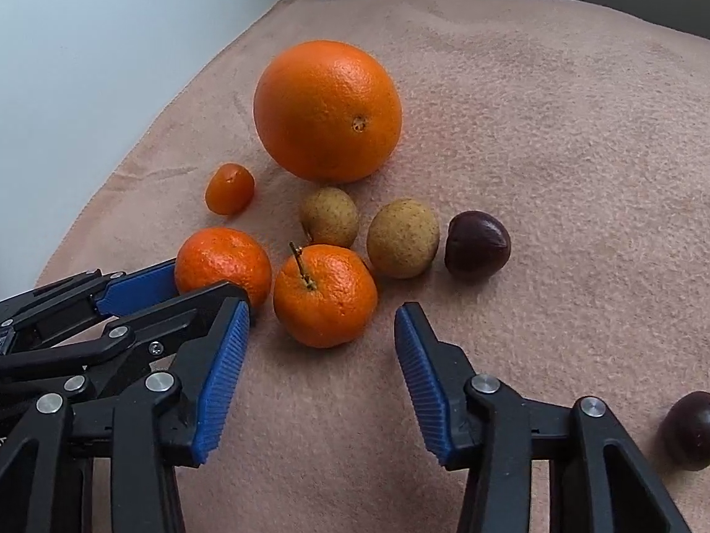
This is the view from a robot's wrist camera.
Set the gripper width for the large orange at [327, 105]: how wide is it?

6.4 centimetres or so.

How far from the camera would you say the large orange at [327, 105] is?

Somewhere near 13.9 centimetres.

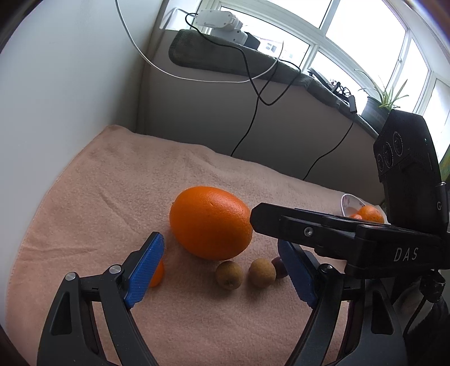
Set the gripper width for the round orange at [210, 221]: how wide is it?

7.2 centimetres or so.

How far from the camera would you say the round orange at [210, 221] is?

Somewhere near 12.7 centimetres.

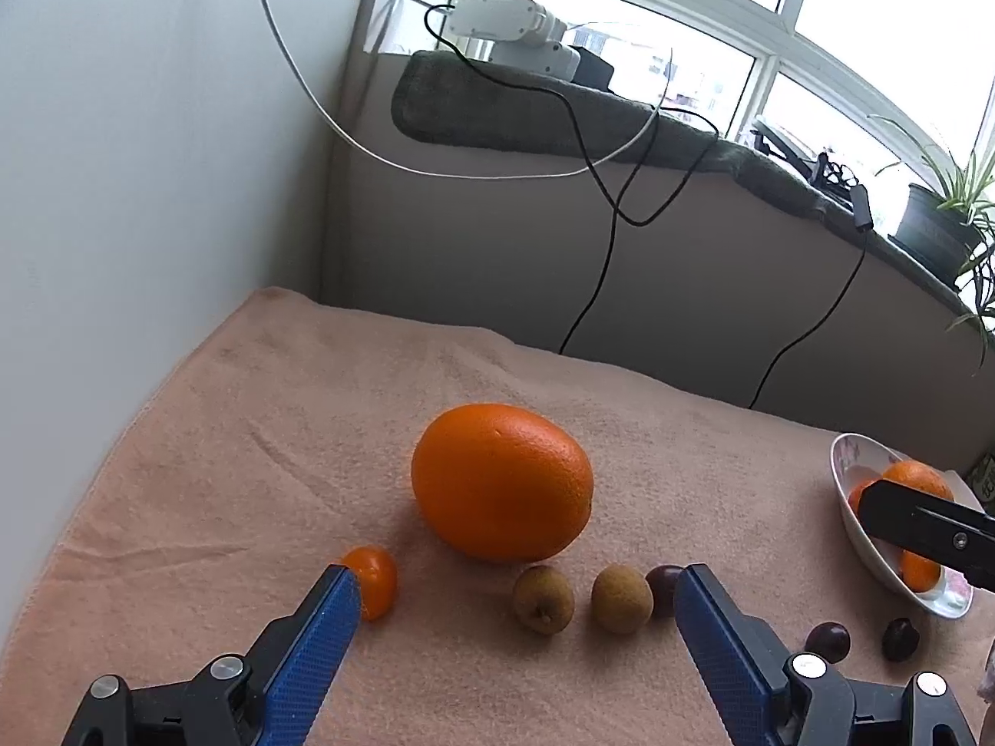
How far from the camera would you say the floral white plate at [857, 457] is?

Somewhere near 31.7 centimetres.

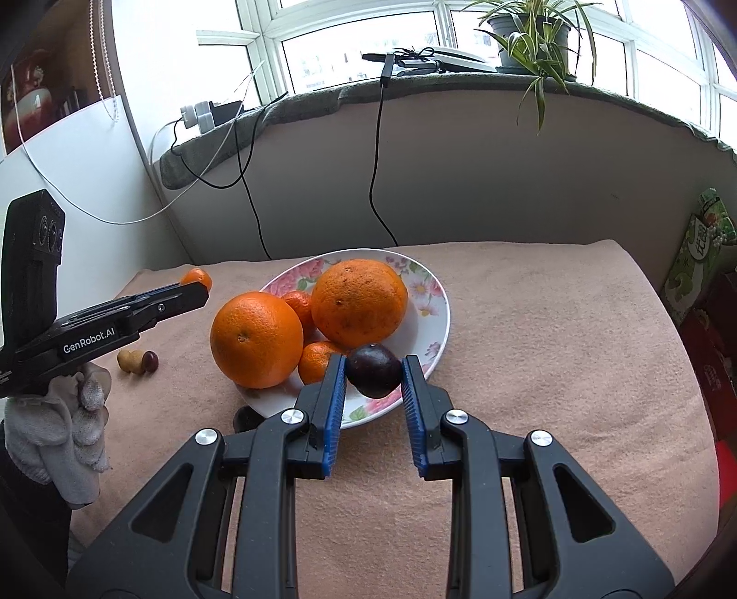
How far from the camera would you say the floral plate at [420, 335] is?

Somewhere near 20.1 centimetres.

